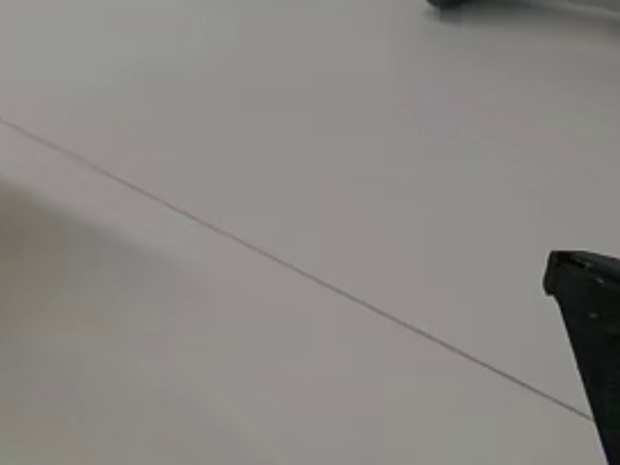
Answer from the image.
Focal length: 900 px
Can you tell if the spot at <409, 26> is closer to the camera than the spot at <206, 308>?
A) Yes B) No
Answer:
B
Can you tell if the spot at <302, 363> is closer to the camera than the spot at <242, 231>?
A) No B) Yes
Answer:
B
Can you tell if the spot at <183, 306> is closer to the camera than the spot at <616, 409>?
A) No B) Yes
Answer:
A
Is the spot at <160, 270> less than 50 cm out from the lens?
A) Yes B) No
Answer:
A
